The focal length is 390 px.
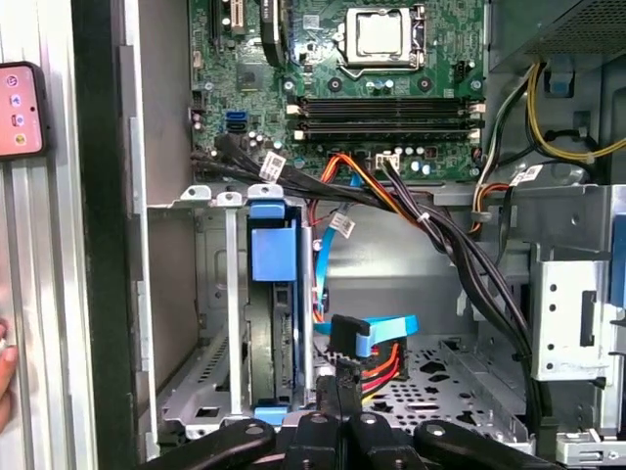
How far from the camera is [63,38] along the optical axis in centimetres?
33.5

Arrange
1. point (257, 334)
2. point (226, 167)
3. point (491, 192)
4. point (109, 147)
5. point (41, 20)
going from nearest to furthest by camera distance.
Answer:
point (109, 147), point (257, 334), point (226, 167), point (491, 192), point (41, 20)

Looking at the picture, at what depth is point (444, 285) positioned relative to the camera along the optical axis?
35.3cm

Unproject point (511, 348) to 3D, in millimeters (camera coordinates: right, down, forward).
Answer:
(150, 82, 292)

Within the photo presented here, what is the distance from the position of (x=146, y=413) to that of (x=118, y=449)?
1.9 centimetres

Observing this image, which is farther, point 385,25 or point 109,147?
point 385,25

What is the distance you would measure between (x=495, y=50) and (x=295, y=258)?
264mm

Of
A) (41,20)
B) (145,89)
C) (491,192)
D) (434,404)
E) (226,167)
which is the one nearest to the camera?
(145,89)

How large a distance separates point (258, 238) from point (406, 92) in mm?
207

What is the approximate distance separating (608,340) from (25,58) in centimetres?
47.4

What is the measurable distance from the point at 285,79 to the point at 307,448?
29.2 centimetres

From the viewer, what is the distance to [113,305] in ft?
0.581

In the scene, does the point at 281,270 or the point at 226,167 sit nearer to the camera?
the point at 281,270

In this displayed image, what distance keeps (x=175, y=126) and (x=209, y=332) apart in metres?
0.180

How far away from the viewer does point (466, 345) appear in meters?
0.351

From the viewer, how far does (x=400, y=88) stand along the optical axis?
0.322m

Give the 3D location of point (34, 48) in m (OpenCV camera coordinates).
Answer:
(-0.244, -0.167, 0.335)

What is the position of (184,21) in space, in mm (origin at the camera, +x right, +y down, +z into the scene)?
(-104, -176, 309)

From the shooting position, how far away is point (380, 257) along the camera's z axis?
351mm

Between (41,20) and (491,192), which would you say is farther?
(41,20)

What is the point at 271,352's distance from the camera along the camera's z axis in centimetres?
20.2

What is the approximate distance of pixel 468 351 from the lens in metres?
0.345

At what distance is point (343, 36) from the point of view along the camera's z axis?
1.042 feet
